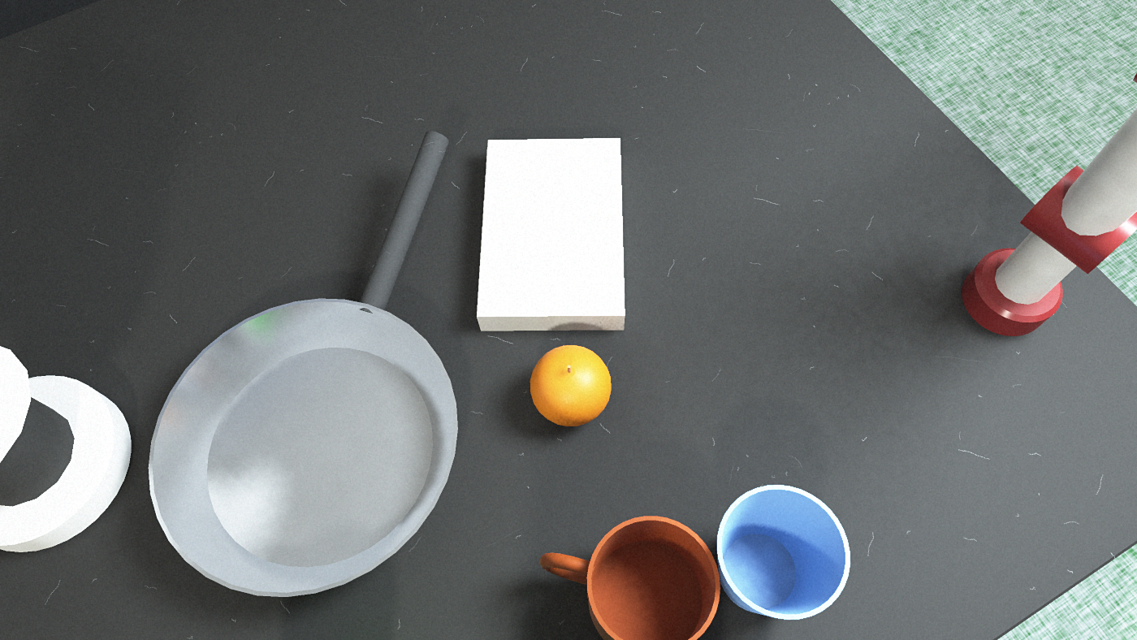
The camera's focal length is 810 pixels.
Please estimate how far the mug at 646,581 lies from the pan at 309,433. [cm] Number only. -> 29.9
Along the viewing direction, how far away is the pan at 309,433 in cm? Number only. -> 67.2
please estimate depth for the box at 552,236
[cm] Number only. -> 71.7
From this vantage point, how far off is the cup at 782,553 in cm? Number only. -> 61.8
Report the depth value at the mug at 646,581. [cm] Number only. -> 61.3
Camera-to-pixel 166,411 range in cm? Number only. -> 64.2
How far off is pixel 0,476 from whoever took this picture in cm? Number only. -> 58.0
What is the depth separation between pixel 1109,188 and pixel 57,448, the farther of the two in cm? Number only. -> 11.0
